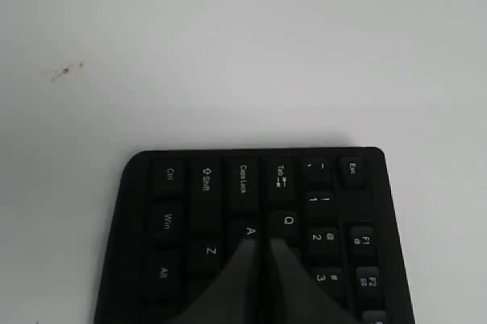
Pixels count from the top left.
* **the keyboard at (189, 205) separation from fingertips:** 89 millimetres
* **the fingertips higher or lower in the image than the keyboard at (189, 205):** lower
